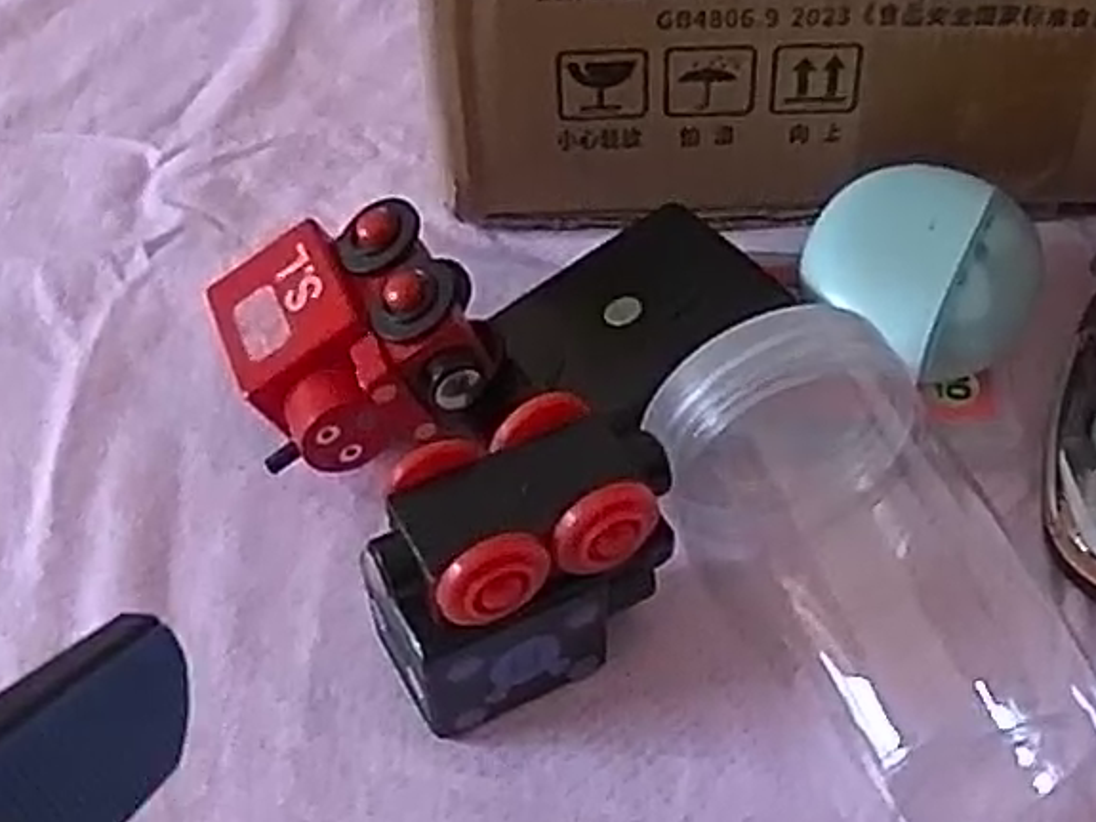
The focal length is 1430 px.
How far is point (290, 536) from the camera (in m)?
0.28
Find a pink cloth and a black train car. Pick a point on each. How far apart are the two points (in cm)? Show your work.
Pink cloth: at (63, 235), depth ≈ 33.8 cm
Black train car: at (515, 557), depth ≈ 22.2 cm
Gap in the image plane ≈ 13.9 cm
Depth gap = 33.8 - 22.2 = 11.6 cm
Straight-line distance = √(gap in the image plane² + depth gap²) = √(13.9² + 11.6²) = 18.1 cm
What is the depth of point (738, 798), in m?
0.24
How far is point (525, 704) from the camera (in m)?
0.25
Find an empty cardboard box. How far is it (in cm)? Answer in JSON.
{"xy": [938, 79], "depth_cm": 31.8}
